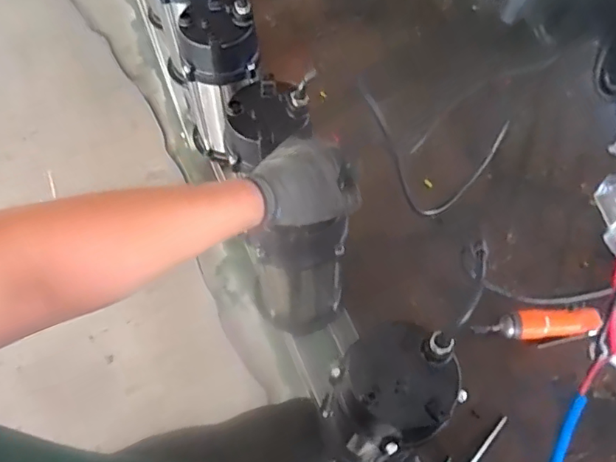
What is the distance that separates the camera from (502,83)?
3.356 feet

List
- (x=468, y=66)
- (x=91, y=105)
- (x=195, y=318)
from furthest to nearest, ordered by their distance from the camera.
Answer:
1. (x=91, y=105)
2. (x=195, y=318)
3. (x=468, y=66)

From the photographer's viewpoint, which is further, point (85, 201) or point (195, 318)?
point (195, 318)

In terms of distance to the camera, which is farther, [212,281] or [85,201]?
[212,281]

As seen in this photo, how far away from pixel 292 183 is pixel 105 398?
3.932ft

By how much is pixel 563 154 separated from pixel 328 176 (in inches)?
22.68

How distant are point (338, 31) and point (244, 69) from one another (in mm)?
458

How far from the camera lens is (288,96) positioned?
0.675m

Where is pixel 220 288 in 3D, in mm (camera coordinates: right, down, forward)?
(-285, 189, 1642)

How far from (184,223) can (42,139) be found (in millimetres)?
2287

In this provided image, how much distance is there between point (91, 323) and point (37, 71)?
127.8 cm

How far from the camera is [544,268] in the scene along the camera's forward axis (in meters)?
0.836

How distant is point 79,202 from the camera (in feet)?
1.374

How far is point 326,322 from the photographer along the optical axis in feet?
2.516

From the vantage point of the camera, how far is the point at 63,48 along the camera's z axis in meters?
2.184

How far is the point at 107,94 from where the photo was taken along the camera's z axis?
7.453 feet

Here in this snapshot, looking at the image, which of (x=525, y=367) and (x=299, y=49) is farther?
(x=299, y=49)

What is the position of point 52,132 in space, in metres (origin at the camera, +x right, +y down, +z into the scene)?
(-1.189, -0.453, 2.405)

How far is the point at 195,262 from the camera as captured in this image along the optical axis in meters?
1.671

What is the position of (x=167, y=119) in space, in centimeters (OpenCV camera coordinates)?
(-53.1, -41.6, 196.9)

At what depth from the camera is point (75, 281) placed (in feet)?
1.329

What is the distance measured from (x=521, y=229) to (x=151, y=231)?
63.9cm

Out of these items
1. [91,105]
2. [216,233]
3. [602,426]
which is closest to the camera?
[216,233]
